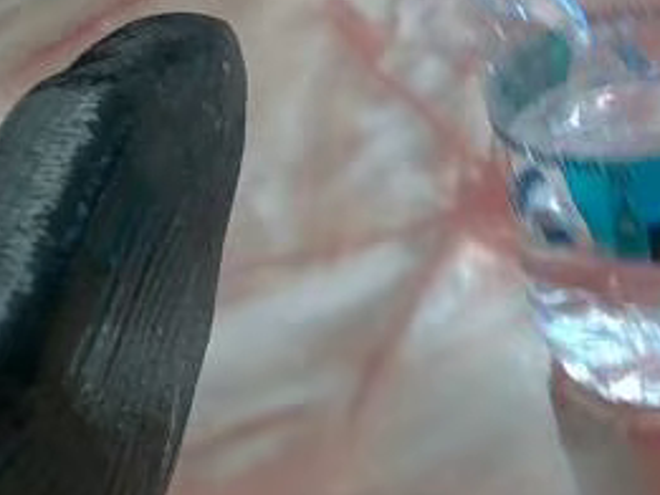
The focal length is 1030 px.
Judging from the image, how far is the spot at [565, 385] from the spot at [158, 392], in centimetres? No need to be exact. About 15 centimetres, straight-line.
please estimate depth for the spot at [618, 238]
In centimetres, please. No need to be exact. About 17 centimetres.
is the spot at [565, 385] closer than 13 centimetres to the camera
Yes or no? No.
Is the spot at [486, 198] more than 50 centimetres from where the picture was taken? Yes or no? No.
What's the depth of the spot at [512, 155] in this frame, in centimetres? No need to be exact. 18 centimetres or so.
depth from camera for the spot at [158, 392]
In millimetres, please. I'd say 80 millimetres.
